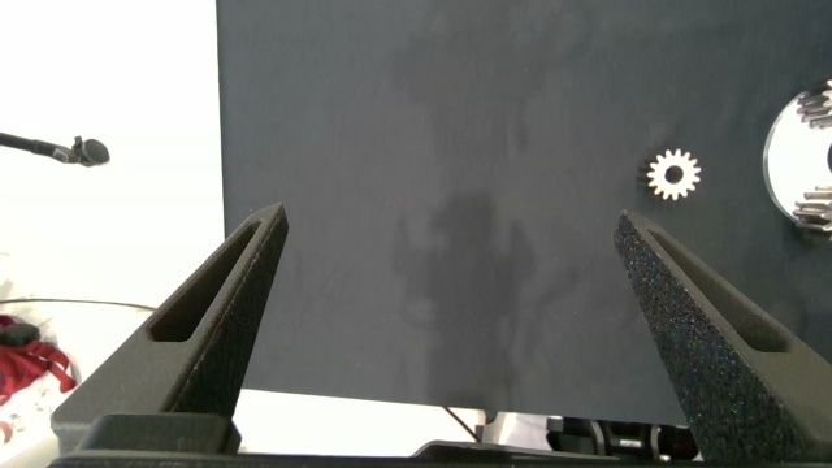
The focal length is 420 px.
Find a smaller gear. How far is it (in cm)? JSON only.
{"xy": [671, 177], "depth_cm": 36.5}
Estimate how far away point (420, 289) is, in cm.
42.0
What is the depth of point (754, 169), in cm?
37.0
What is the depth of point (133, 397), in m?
0.066
